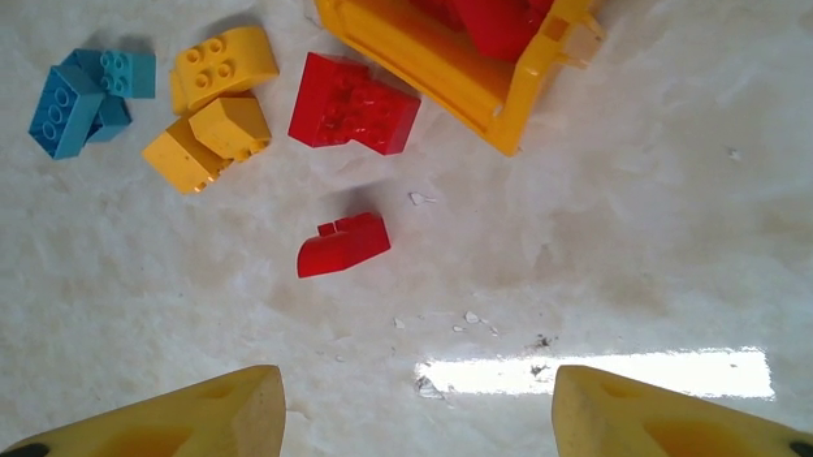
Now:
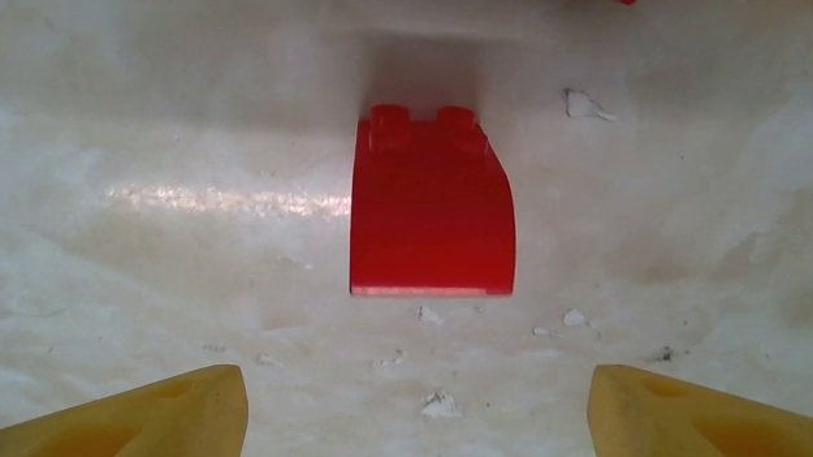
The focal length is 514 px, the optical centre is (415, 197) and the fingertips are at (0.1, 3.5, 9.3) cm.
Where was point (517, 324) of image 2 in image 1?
[443, 325]
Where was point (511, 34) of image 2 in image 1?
[380, 177]
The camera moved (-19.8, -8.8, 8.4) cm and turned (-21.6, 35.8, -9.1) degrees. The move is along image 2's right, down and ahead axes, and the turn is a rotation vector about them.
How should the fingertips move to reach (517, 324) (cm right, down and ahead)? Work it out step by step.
Same point in image 1: (443, 325)
Lens distortion: small
With the camera's turn undone = (443, 325) rotated by (21.6, -35.8, 9.1) degrees = (77, 101)
Shift in x = 77 - 517 = -440 px
Pixels from centre = 77 - 415 = -338 px
Depth = (focal length * move right - pixels from centre * move ahead) / shift = (514 * (-19.8) - (-338) * 8.4) / (-440) = (-10177.2 - (-2839.2)) / (-440) = -7338 / (-440) = 16.7 cm
Right of the camera = (x - centre x) * depth / focal length = (517 - 415) * 16.7 / 514 = 3.3 cm
Down from the camera = (y - centre y) * depth / focal length = (324 - 197) * 16.7 / 514 = 4.1 cm
From the fingertips = (right, down, depth) - fingertips = (3.3, 4.1, 16.7) - (0.1, 3.5, 9.3) = (3.2, 0.6, 7.4) cm
Is that point where the fingertips would close? no
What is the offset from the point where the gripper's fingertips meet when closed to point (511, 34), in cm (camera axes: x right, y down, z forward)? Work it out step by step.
Same point in image 1: (380, 177)
Lens distortion: small
With the camera's turn undone = (380, 177) rotated by (21.6, -35.8, 9.1) degrees = (-18, -120)
Shift in x = -18 - 511 = -529 px
Pixels from centre = -18 - 415 = -433 px
Depth = (focal length * move right - pixels from centre * move ahead) / shift = (514 * (-19.8) - (-433) * 8.4) / (-529) = (-10177.2 - (-3637.2)) / (-529) = -6540 / (-529) = 12.4 cm
Right of the camera = (x - centre x) * depth / focal length = (511 - 415) * 12.4 / 514 = 2.3 cm
Down from the camera = (y - centre y) * depth / focal length = (34 - 197) * 12.4 / 514 = -3.9 cm
From the fingertips = (right, down, depth) - fingertips = (2.3, -3.9, 12.4) - (0.1, 3.5, 9.3) = (2.2, -7.4, 3.1) cm
Is that point where the fingertips would close? no
